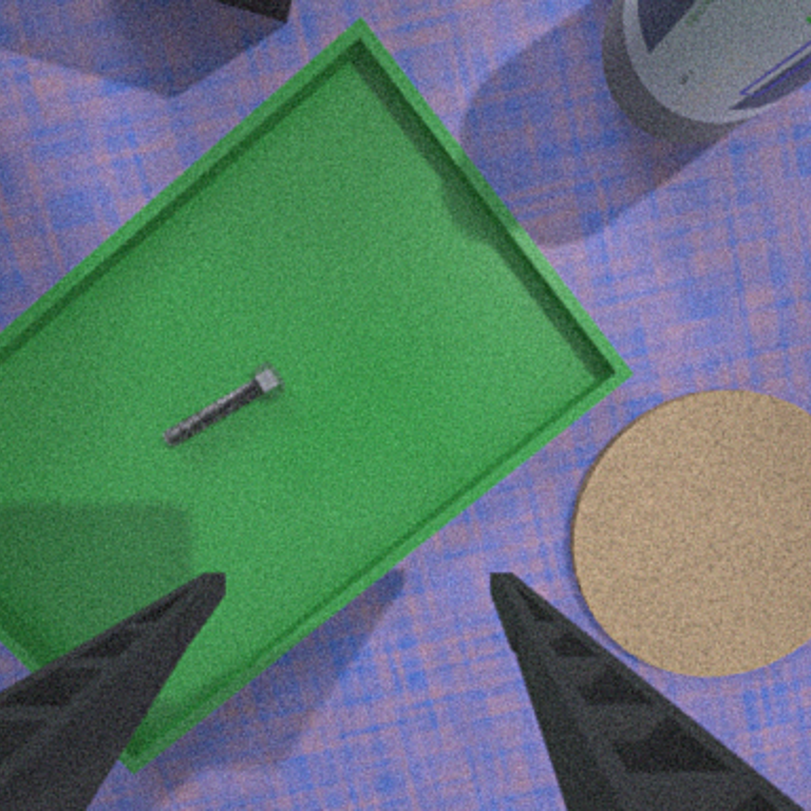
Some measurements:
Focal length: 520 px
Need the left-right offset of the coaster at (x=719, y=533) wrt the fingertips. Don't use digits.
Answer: right by five inches
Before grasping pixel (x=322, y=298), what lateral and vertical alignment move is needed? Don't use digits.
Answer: left by one inch and up by three inches
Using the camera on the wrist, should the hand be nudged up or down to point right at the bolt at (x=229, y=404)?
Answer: up
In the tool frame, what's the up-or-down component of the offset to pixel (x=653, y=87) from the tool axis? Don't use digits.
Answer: up by five inches
